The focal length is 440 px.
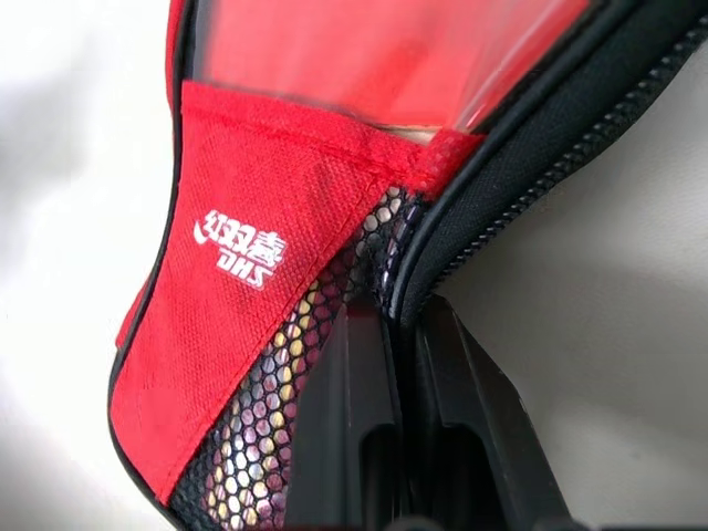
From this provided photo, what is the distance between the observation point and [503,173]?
0.233ft

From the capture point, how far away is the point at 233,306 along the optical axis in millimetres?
110

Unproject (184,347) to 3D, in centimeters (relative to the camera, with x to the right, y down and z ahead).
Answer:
(-4.7, 2.4, 12.4)

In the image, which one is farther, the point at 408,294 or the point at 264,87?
the point at 264,87

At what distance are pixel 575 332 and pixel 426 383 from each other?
0.047 meters

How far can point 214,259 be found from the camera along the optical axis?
0.116 meters

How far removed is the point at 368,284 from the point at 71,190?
21.7 cm

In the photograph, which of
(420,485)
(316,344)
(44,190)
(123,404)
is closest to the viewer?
(420,485)

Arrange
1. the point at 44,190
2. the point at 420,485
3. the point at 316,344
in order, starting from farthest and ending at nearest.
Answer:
1. the point at 44,190
2. the point at 316,344
3. the point at 420,485

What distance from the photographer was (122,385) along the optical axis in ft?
0.465

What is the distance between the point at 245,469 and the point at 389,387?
2.17 inches

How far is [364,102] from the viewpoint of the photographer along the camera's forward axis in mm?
103

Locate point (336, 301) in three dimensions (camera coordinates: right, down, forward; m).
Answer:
(-0.002, 0.007, 0.090)

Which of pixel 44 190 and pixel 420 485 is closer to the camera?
pixel 420 485

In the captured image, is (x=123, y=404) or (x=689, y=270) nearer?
(x=689, y=270)

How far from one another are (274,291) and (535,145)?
62mm

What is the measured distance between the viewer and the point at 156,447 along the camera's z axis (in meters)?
0.123

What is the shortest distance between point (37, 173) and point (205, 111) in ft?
0.608

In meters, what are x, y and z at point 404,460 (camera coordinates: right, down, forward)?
(0.008, 0.029, 0.064)

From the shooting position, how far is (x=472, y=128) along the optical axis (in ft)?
0.245

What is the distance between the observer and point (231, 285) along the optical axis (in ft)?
0.365

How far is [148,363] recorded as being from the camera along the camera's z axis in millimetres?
131
